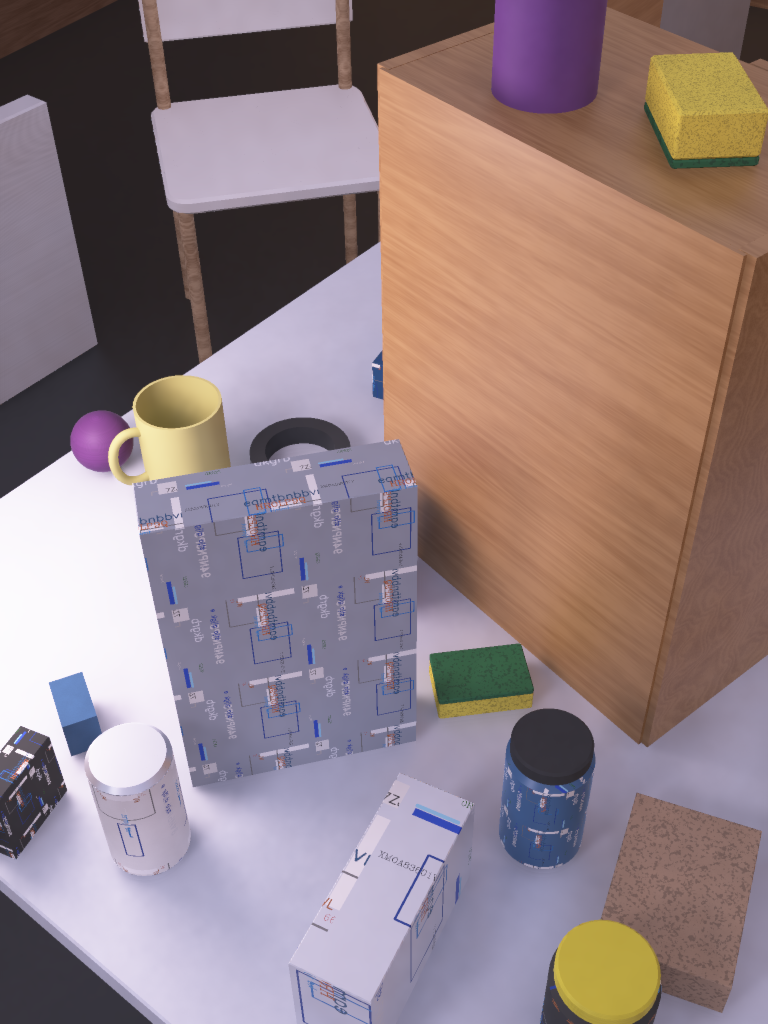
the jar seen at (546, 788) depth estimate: 90.6 centimeters
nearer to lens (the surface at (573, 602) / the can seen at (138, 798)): the can seen at (138, 798)
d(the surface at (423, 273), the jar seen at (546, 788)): 42.2 centimeters
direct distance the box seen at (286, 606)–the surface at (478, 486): 24.9 centimeters
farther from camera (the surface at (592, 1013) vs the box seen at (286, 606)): the box seen at (286, 606)
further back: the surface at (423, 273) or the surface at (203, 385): the surface at (203, 385)
